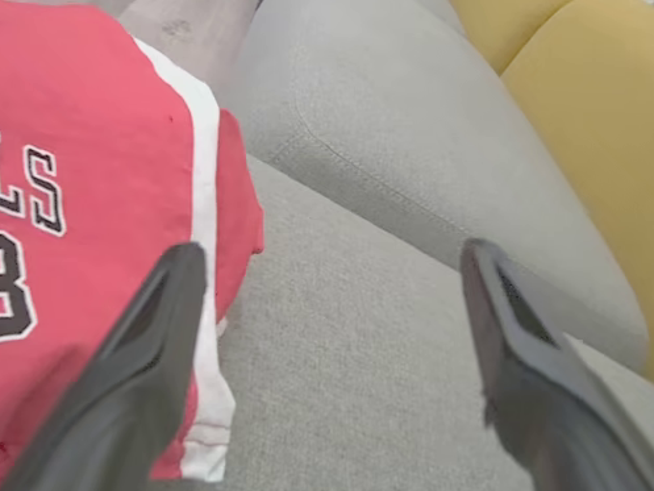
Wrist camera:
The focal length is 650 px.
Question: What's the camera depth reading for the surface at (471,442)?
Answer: 0.312 m

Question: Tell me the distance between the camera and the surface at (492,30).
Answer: 1.768 m

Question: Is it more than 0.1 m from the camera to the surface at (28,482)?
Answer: no

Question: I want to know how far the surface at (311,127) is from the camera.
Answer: 0.637 m

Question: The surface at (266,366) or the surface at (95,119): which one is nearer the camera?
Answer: the surface at (95,119)

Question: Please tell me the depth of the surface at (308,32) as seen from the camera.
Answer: 0.866 m

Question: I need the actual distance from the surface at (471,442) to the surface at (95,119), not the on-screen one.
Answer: 0.226 m

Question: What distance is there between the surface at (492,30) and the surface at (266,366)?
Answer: 1.705 m

